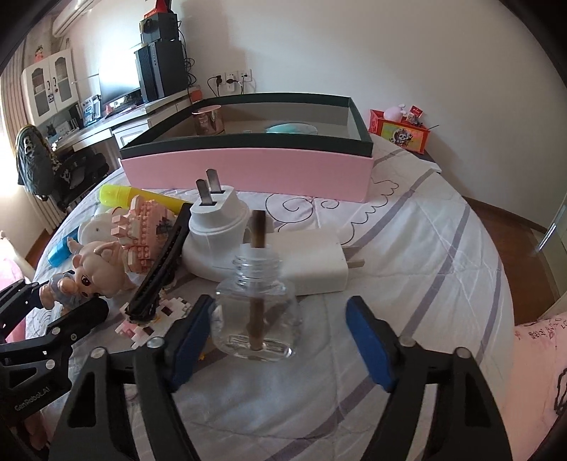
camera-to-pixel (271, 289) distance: 100 mm.
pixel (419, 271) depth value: 135 mm.
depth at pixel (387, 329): 79 mm.
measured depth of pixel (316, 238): 137 mm.
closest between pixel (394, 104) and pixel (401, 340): Pixel (401, 340).
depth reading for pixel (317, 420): 80 mm.
